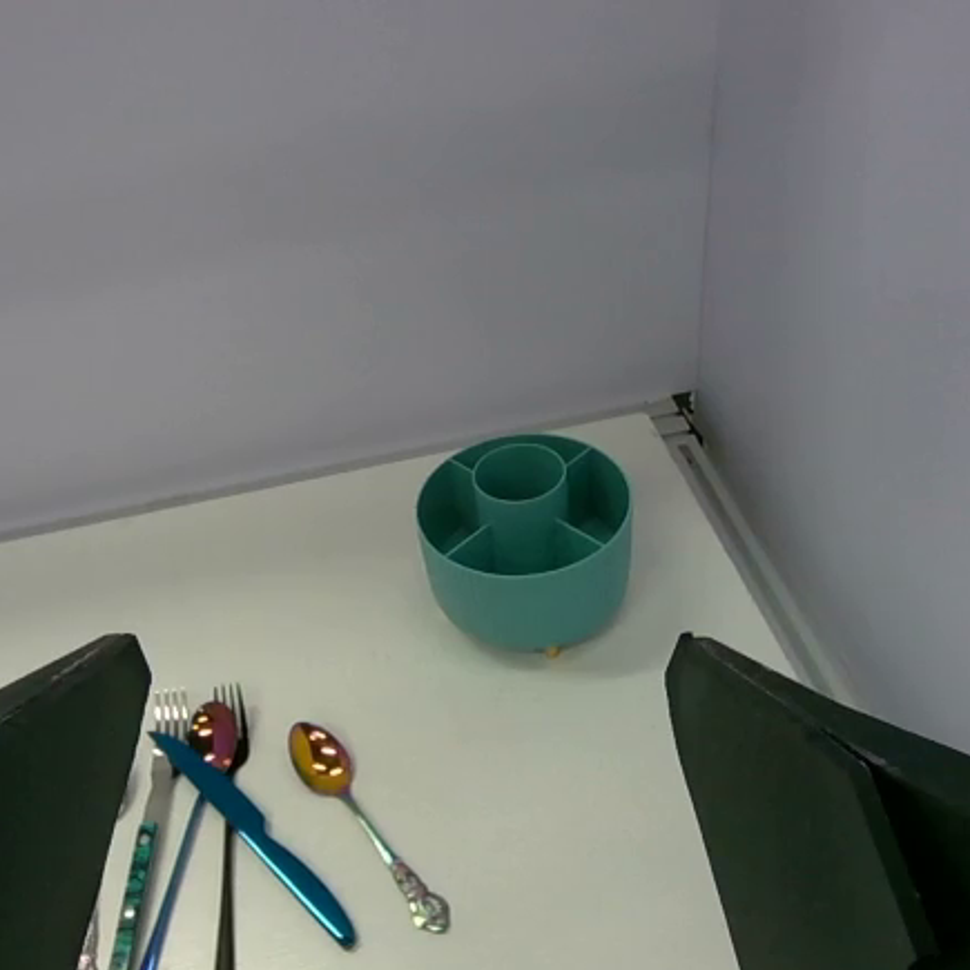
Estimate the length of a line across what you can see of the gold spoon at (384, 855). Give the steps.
Physical size ~ 16.1 cm
Edge pixels: (296, 724), (436, 933)
Size in pixels = sqrt((436 - 296)**2 + (933 - 724)**2) = 252 px
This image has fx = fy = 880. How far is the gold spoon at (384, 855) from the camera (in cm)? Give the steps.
Depth = focal length * physical size / size in pixels = 880 * 16.1 / 252 = 56.2 cm
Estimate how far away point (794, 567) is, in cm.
66.8
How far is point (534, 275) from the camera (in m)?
0.74
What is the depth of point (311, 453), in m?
0.83
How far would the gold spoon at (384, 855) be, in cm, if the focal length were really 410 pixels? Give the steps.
Depth = focal length * physical size / size in pixels = 410 * 16.1 / 252 = 26.2 cm
